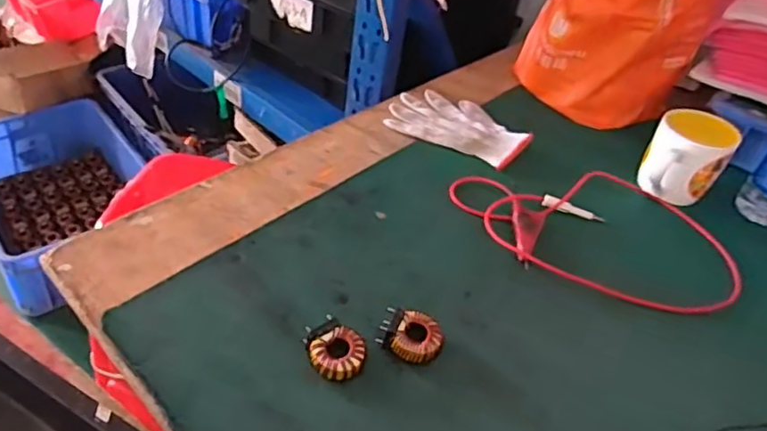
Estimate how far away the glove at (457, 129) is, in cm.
84.0
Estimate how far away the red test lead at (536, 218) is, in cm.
68.2
